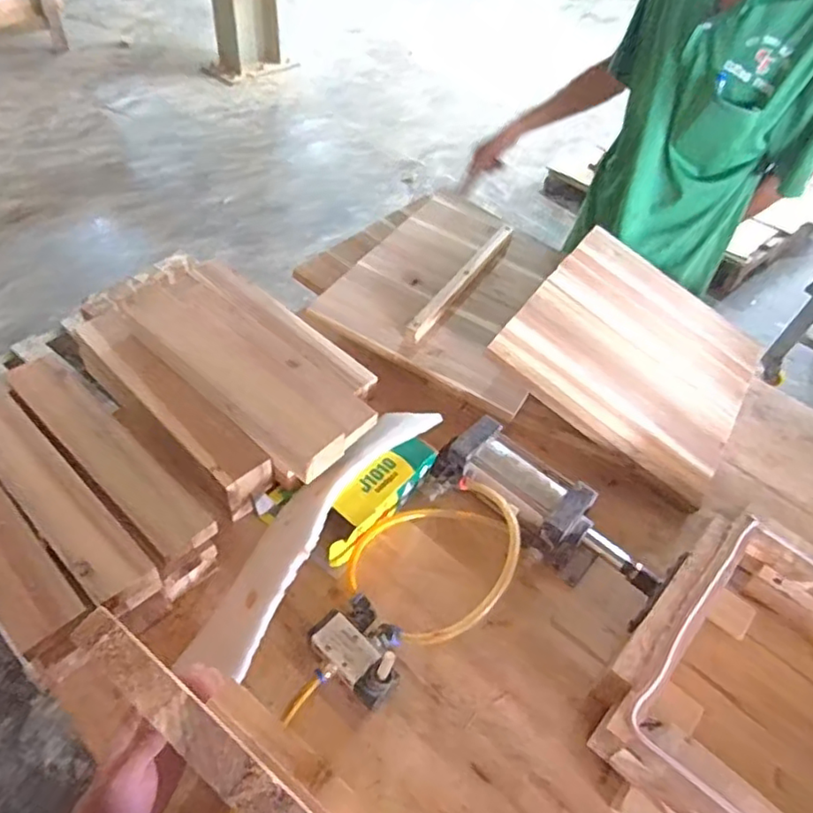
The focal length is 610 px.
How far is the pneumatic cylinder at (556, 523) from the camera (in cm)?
74.0
